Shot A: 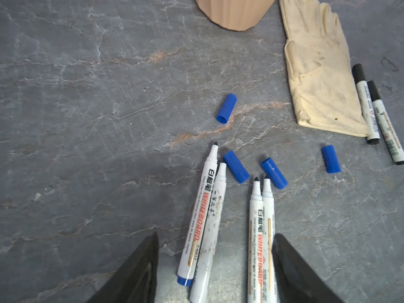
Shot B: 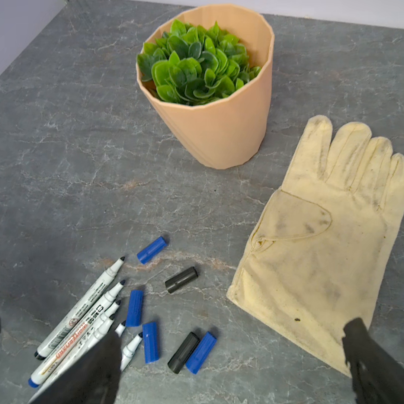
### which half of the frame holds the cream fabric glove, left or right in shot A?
Right.

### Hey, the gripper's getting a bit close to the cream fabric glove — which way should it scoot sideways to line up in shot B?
Right.

